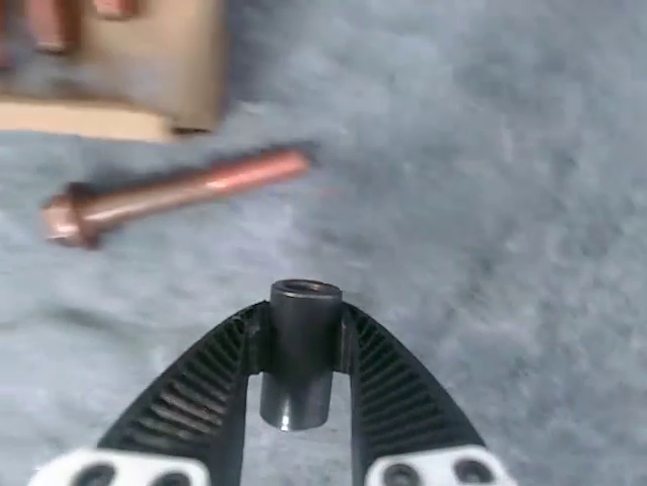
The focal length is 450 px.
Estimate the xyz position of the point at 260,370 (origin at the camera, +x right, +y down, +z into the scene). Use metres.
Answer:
(-0.019, 0.032, 0.116)

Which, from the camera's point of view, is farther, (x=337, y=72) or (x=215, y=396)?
(x=337, y=72)

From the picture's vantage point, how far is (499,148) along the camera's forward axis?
141 millimetres

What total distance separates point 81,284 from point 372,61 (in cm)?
11.7

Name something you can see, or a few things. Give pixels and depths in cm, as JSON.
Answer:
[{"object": "sleeve", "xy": [300, 365], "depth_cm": 11.6}]

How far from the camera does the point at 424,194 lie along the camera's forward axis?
144mm

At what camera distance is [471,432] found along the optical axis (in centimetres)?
8.4

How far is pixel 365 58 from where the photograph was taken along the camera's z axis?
0.14 meters

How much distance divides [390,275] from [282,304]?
46mm

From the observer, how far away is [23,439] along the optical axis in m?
0.16

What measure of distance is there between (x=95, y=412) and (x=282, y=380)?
0.08 m

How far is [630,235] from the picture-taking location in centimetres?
14.5

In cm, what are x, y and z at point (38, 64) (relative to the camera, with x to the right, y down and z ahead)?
(-8.9, -5.4, 13.8)

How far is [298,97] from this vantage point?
0.455 feet

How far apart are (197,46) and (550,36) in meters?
0.10

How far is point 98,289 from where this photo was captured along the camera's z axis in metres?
0.15

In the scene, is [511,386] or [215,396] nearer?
[215,396]
